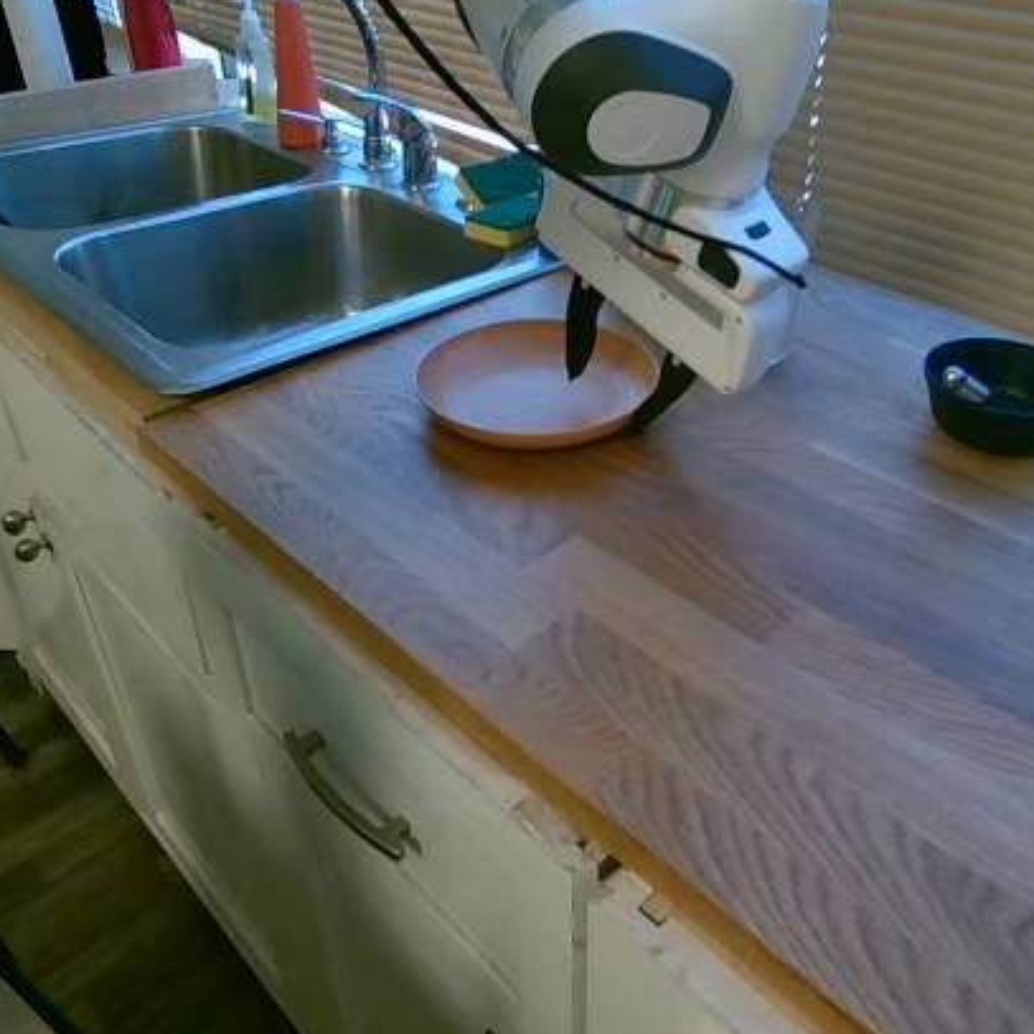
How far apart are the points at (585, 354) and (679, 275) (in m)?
0.142
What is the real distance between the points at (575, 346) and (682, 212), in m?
0.184
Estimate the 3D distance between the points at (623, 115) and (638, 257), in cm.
16.7
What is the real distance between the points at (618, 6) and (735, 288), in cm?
17.7
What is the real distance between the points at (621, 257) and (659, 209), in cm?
7.8
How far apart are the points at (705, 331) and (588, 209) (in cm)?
12.0
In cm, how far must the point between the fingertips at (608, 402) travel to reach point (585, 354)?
4.1
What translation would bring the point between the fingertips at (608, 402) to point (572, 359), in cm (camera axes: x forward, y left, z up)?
-0.6, 2.7, 3.3
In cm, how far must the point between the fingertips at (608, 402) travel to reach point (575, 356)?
4.4
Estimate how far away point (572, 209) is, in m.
0.692
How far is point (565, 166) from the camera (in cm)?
53.5
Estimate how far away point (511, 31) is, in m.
0.530
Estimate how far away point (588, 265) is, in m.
0.702
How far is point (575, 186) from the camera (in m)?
0.681
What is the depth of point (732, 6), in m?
0.510
